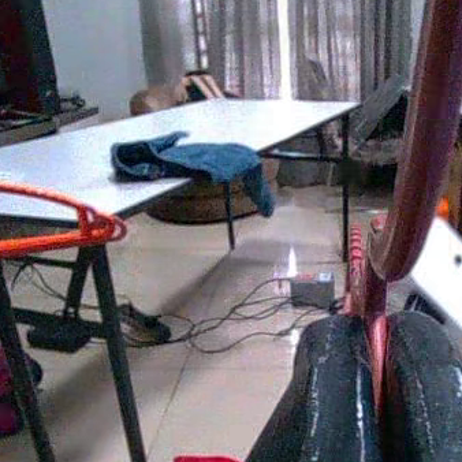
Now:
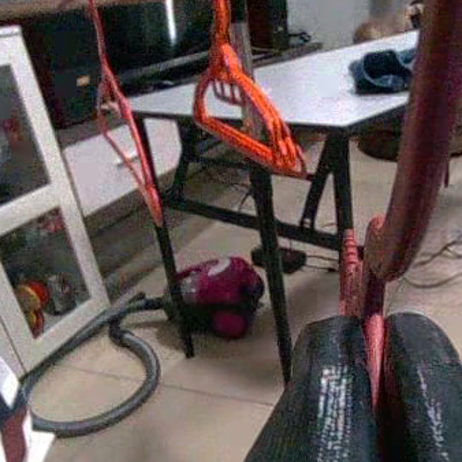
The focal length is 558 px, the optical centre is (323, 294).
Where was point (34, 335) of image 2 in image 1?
out of view
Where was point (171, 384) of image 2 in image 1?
out of view
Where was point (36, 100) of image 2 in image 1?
out of view
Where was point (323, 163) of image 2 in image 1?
[82, 252]
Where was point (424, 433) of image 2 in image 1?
on the gripper
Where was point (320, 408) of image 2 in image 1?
on the gripper
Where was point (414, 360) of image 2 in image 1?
on the gripper
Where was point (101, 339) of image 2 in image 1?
out of view
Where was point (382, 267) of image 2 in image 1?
on the gripper
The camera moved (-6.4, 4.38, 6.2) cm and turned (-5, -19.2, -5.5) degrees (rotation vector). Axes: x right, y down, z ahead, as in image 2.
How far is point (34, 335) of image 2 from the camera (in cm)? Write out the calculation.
In image 1: out of view, so can't triangulate
Depth ≈ 139.3 cm
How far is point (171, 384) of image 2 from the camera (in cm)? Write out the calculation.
In image 1: out of view, so can't triangulate
Depth ≈ 135.7 cm
